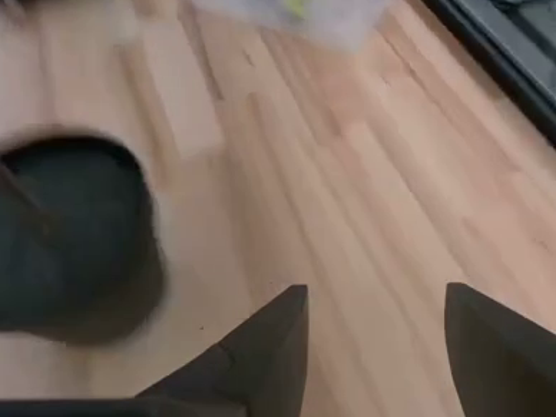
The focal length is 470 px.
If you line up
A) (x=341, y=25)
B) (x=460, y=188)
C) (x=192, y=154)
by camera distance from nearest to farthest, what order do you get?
(x=460, y=188)
(x=192, y=154)
(x=341, y=25)

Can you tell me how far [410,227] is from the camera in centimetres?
33.9

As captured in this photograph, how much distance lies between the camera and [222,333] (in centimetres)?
31.1

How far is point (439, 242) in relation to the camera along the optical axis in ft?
1.08

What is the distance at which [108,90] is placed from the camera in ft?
1.51

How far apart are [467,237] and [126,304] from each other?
235mm

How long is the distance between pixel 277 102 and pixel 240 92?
0.125 feet

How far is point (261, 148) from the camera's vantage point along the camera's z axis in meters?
0.40

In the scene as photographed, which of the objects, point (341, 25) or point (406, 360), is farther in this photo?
point (341, 25)

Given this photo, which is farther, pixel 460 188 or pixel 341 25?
pixel 341 25

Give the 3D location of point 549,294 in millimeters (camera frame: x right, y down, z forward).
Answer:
(187, 59, 296)

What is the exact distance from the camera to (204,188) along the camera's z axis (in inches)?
15.04

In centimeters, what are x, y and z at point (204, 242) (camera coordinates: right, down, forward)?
(-5.3, 2.6, 35.3)

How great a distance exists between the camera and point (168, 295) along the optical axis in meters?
0.33

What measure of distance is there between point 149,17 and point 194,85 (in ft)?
0.41

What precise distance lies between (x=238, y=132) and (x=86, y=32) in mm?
227

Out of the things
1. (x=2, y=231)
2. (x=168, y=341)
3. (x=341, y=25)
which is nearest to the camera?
(x=2, y=231)

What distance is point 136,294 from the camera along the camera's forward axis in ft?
0.92

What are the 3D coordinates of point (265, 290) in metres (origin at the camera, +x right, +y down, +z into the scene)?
(-0.008, 0.057, 0.325)

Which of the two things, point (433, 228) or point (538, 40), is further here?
point (538, 40)

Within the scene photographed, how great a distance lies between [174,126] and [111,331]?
0.645 feet

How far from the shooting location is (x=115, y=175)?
0.933 feet

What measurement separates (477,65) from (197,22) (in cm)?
29.3
